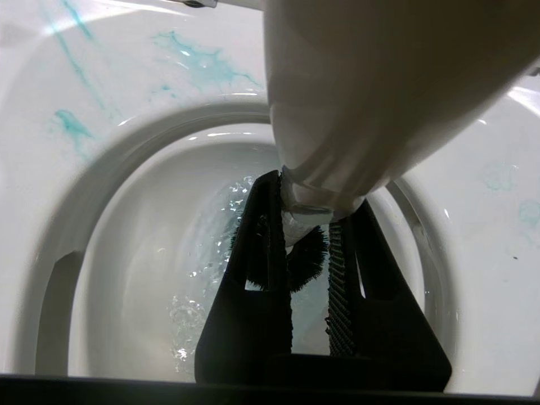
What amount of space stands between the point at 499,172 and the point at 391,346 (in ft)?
0.594

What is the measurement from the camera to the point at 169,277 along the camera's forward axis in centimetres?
34.3

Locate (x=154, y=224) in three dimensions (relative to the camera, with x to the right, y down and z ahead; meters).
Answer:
(-0.104, 0.019, 0.325)

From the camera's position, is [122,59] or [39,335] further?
[39,335]

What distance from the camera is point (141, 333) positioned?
1.121ft

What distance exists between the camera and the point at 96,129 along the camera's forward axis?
0.214 meters

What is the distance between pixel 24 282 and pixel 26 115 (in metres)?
0.104

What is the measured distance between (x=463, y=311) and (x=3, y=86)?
312mm

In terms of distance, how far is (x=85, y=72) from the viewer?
0.696ft

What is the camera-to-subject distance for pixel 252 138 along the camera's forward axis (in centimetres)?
26.3

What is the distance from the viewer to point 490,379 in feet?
0.721

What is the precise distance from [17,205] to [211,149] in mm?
130

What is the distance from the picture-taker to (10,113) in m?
0.218

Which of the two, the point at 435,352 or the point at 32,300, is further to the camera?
the point at 32,300

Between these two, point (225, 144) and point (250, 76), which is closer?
point (250, 76)

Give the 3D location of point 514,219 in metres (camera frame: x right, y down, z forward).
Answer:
(0.146, 0.010, 0.214)

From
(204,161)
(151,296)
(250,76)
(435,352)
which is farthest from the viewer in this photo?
(151,296)

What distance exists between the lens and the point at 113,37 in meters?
0.209

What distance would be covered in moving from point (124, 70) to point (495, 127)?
21.7 centimetres

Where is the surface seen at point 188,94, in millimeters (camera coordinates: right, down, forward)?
(-46, -61, 206)

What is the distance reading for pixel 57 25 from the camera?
0.212 metres

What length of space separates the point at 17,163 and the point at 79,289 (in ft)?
0.390

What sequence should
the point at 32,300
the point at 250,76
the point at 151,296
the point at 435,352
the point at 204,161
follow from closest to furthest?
1. the point at 435,352
2. the point at 250,76
3. the point at 32,300
4. the point at 204,161
5. the point at 151,296
